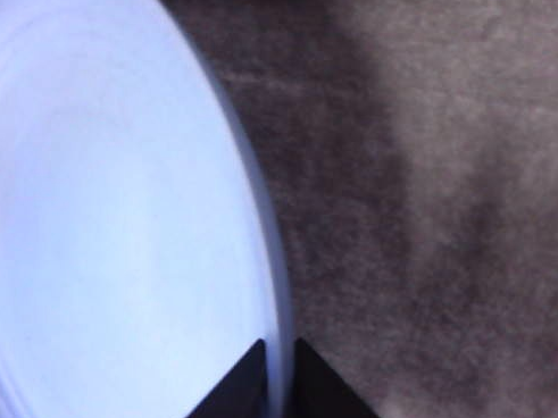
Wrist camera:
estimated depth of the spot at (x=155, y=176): 141 mm
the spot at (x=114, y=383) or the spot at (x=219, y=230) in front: the spot at (x=219, y=230)
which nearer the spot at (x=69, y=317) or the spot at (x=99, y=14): the spot at (x=99, y=14)
